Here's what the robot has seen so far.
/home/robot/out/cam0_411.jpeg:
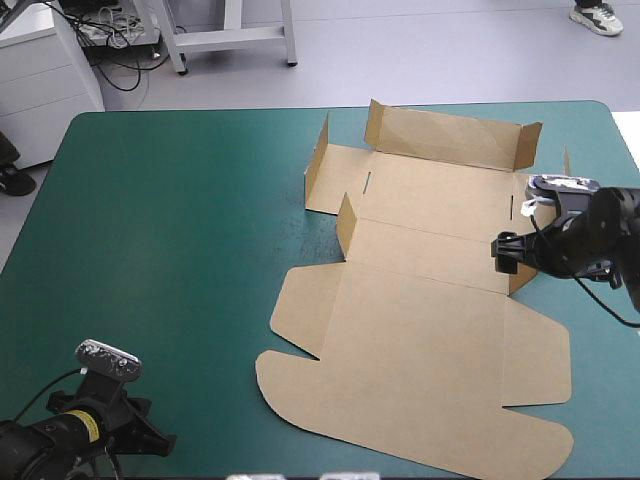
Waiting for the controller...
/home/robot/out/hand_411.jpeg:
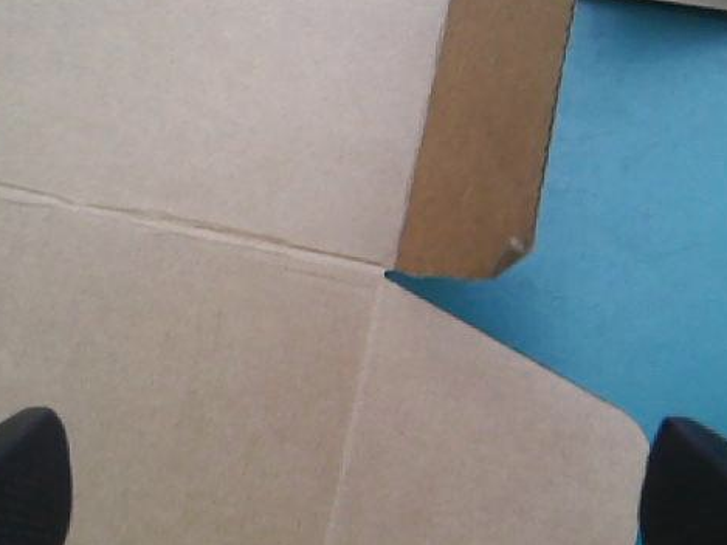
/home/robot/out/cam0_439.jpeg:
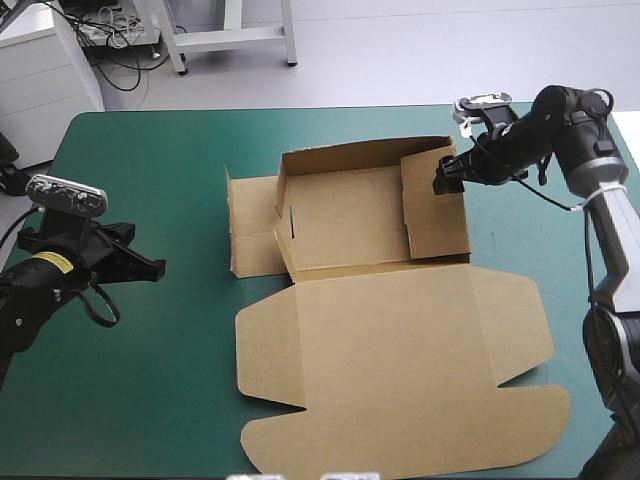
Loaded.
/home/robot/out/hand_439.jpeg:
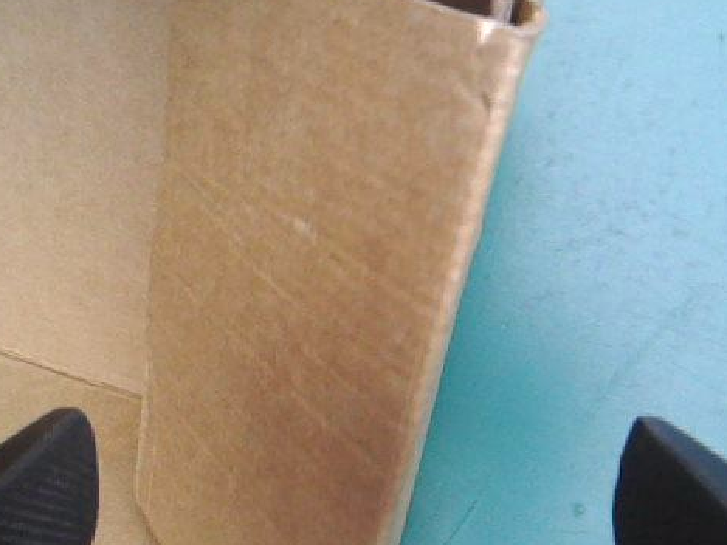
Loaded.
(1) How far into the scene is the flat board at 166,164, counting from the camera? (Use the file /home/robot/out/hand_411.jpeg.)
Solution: 26.0 cm
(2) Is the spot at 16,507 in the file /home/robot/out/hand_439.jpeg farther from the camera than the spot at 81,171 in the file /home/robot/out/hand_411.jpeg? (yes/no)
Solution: no
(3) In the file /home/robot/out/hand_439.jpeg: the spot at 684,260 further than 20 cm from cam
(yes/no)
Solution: yes
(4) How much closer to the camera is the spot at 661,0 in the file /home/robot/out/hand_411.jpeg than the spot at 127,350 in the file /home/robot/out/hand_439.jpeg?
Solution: 4.8 cm
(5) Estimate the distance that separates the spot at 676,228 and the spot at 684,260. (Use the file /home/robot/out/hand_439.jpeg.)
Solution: 1.2 cm
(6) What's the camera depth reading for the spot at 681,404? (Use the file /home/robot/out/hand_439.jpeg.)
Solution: 26.7 cm
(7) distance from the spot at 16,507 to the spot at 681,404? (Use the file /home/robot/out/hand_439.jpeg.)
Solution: 23.0 cm
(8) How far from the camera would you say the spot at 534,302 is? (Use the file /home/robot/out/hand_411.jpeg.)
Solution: 25.3 cm
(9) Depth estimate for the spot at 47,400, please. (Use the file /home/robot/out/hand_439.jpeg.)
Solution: 28.9 cm
